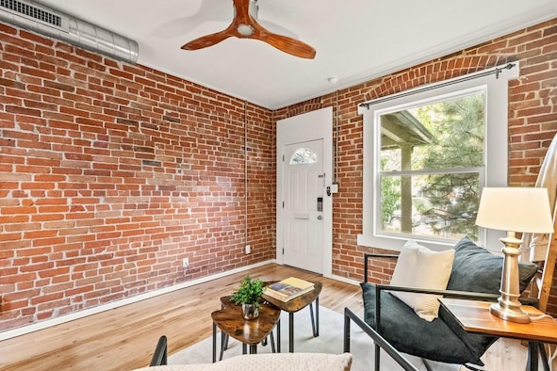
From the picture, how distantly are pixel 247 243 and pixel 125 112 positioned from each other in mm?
2416

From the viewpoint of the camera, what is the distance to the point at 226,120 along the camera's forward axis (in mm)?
3780

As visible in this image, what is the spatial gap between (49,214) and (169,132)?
4.69 ft

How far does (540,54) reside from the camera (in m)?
2.08

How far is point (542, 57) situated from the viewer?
6.79 feet

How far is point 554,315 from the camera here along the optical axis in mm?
1921

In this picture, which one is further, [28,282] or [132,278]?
[132,278]

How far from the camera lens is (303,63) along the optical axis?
289 cm

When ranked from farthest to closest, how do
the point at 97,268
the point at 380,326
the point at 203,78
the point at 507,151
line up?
the point at 203,78 > the point at 97,268 > the point at 507,151 > the point at 380,326

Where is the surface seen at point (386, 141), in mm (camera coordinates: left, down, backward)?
(-1378, -553, -3124)

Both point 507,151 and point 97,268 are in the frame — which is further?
point 97,268

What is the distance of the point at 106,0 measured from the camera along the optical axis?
6.63ft

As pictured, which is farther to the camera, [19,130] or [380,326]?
[19,130]

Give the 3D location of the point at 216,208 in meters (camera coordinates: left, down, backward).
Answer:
(0.89, 0.34, -3.64)

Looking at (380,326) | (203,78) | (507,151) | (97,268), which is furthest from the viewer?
(203,78)

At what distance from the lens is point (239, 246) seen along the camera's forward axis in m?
3.91

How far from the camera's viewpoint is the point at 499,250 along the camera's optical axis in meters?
2.21

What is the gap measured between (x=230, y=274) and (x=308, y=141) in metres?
2.34

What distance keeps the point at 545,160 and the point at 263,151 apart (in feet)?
11.1

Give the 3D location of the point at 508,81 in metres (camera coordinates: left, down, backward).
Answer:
(-2.10, -0.95, -2.22)

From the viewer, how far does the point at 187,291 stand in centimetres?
312

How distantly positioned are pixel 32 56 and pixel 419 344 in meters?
3.69

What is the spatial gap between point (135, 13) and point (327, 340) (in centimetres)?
316
